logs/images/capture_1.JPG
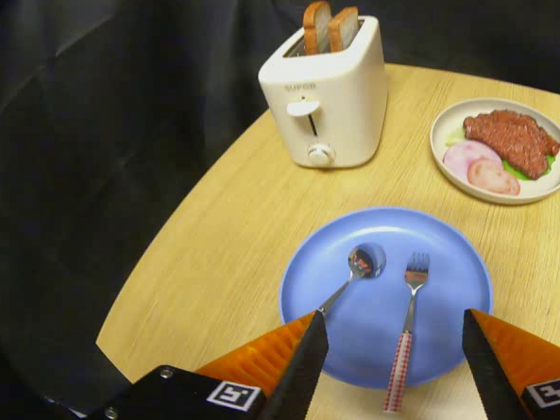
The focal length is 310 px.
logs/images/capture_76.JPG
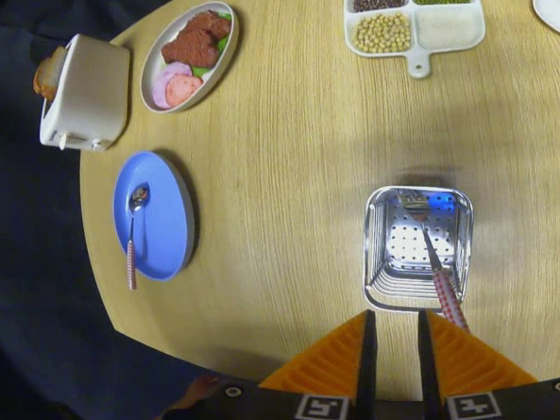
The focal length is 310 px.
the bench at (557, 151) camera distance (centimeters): 20.4
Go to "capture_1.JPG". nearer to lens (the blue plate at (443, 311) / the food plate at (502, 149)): blue plate
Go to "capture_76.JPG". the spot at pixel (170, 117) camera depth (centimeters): 44.8
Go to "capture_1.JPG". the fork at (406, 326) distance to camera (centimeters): 24.9
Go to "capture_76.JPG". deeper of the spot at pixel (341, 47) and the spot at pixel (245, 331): spot at pixel (245, 331)
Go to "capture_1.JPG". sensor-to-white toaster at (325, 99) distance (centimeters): 30.4
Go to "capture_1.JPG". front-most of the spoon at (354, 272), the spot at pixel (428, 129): spoon at (354, 272)
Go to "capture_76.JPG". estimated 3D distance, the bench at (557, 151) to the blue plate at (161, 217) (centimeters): 52.8
